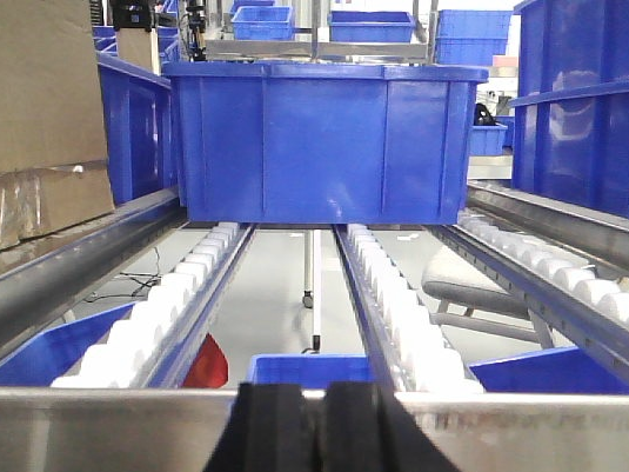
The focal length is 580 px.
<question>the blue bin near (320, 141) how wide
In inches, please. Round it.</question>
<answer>About 7 inches</answer>
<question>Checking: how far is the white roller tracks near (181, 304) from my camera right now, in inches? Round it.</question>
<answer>About 15 inches</answer>
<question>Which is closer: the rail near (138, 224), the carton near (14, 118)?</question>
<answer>The carton</answer>
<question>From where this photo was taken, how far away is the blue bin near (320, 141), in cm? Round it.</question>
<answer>About 65 centimetres</answer>
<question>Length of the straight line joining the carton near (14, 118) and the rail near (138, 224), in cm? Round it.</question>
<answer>About 19 centimetres</answer>
